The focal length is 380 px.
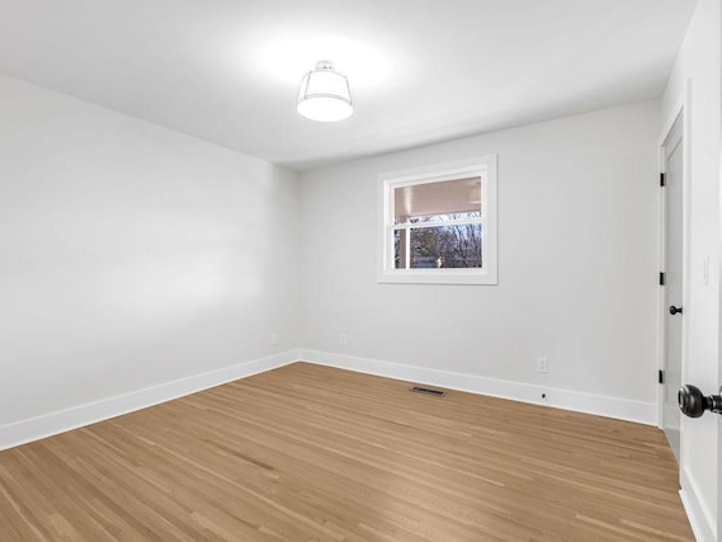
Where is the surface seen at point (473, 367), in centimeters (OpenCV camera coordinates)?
(113, 97, 388)

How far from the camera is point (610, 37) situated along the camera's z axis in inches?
88.9

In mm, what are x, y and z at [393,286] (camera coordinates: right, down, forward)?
(373, 175, 4397)

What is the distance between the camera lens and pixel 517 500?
2.05m

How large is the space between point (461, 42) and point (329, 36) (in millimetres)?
783

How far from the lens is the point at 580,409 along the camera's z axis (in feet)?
11.0

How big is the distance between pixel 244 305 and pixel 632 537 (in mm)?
3776

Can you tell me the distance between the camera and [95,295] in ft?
10.1

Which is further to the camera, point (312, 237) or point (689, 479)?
point (312, 237)

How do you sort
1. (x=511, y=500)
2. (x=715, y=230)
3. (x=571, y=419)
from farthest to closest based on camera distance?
(x=571, y=419) > (x=511, y=500) > (x=715, y=230)

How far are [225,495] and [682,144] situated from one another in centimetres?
337

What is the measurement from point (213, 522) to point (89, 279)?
7.30ft

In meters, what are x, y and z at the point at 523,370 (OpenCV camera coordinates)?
(1.51, 0.92, 3.62)

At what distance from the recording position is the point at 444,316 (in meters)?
4.06

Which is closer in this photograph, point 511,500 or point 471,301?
point 511,500

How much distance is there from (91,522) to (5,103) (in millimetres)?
2761

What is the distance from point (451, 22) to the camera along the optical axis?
2.11 m

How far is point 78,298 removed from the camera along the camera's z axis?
117 inches

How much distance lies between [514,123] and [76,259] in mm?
3917

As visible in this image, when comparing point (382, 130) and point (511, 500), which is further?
point (382, 130)

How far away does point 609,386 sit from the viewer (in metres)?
3.25

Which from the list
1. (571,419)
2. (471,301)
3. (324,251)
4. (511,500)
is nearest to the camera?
(511,500)

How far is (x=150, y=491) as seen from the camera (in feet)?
6.81
